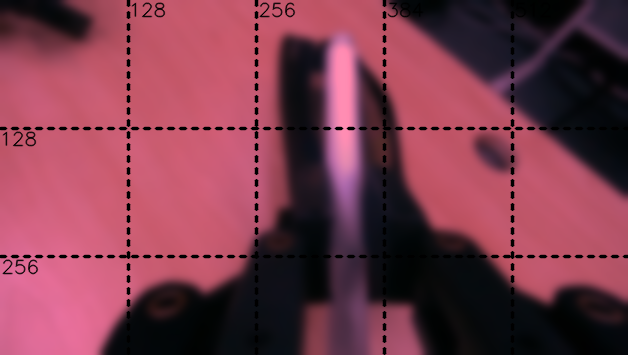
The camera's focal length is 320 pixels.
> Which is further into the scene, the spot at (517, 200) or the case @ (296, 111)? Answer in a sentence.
The spot at (517, 200) is the farther one.
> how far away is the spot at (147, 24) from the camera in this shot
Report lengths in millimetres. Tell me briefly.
Roughly 323 mm.
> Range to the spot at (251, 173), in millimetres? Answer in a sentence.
The depth is 260 mm.
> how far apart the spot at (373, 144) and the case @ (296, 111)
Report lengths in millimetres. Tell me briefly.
Approximately 57 mm.
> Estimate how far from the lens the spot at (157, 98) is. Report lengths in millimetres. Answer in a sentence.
The camera is 279 mm from the spot at (157, 98).
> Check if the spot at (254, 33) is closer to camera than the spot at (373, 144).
no
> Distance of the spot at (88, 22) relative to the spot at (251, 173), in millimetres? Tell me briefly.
approx 203 mm
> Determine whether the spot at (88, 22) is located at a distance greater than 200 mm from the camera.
yes
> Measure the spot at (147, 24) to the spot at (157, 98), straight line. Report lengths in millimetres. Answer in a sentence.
The distance is about 102 mm.
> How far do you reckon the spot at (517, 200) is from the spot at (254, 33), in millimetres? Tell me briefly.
About 321 mm.
